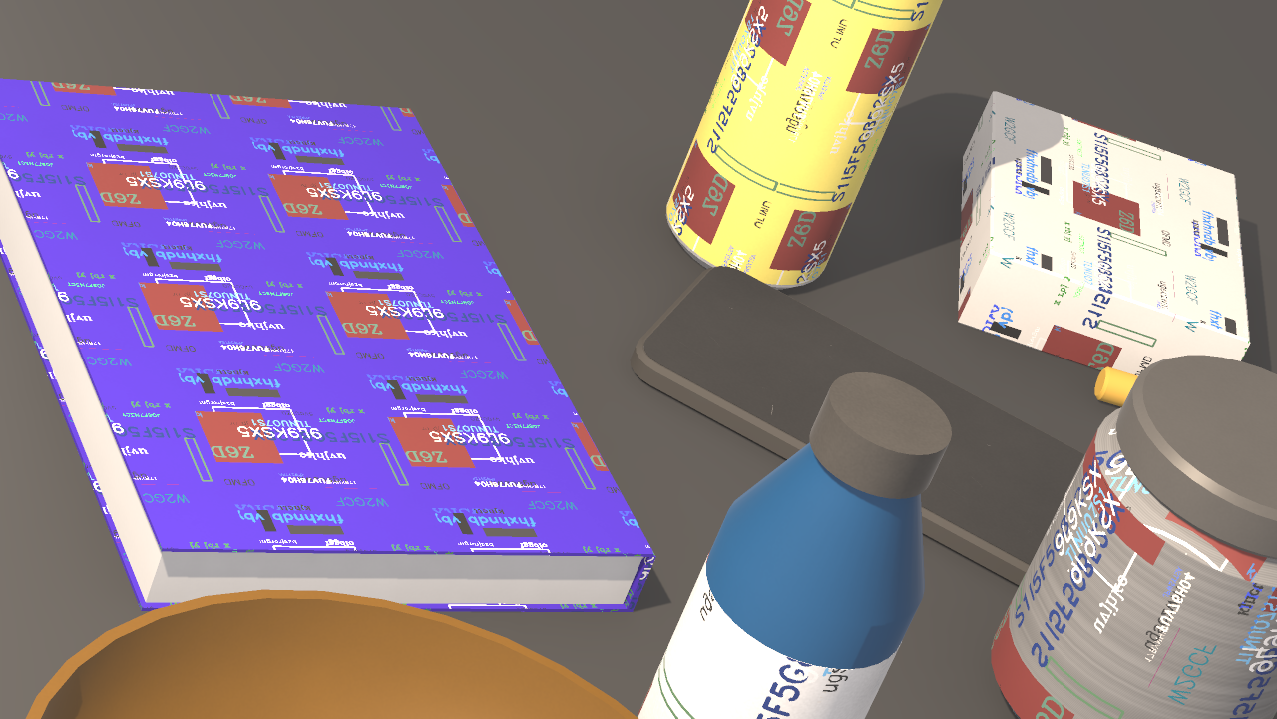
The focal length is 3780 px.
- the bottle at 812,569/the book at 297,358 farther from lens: book
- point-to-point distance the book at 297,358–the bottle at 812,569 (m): 0.21
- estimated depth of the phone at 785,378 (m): 1.11
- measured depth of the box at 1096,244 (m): 1.20
